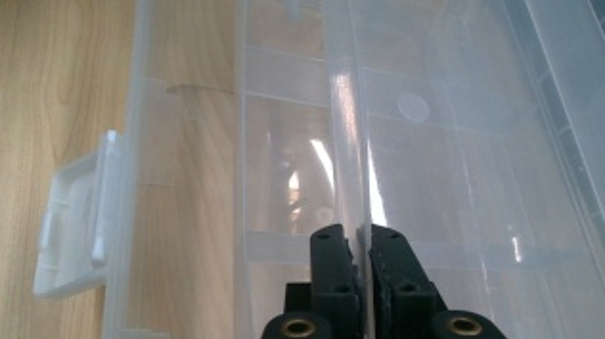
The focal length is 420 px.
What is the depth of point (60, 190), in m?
0.211
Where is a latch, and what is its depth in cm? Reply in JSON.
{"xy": [77, 221], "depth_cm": 20.1}
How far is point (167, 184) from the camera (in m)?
0.290
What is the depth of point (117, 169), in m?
0.184
